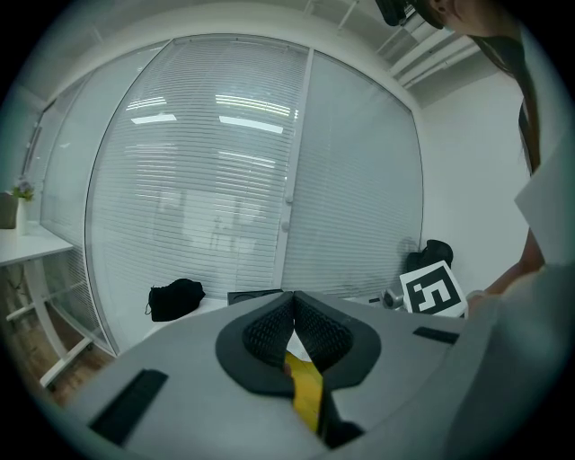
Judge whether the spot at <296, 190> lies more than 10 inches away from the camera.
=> Yes.
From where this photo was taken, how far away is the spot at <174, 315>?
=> About 0.295 meters.
